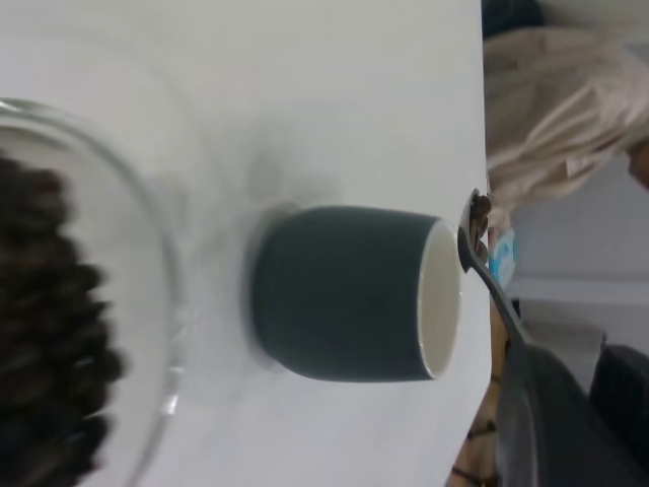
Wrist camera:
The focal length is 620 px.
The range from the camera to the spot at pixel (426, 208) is 0.586 m.
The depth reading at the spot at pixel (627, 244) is 1.499 m.
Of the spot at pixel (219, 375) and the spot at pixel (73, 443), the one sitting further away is the spot at pixel (219, 375).
